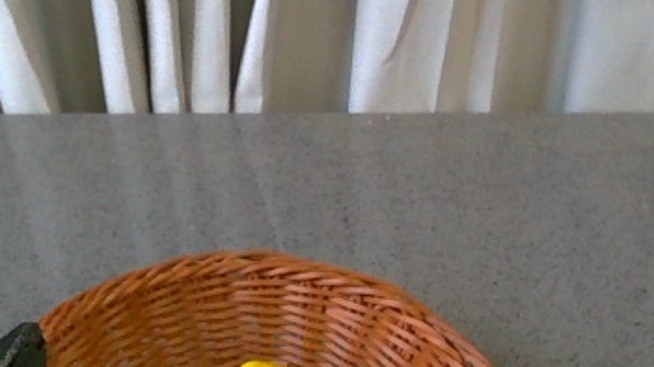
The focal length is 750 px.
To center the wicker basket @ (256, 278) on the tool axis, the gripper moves 3 cm left and 16 cm down.
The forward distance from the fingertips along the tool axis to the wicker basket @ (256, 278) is 22 cm.
